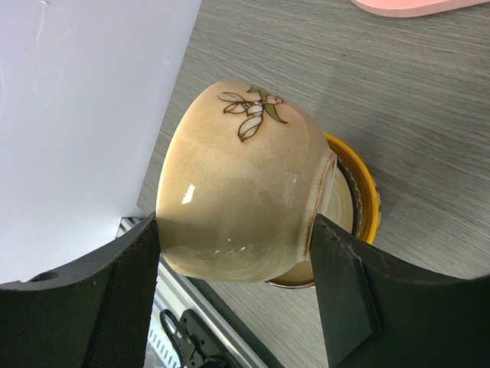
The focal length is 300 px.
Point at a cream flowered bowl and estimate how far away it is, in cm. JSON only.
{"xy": [249, 169], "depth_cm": 12.3}
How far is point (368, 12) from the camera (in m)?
0.271
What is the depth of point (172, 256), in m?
0.134
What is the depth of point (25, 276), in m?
0.464
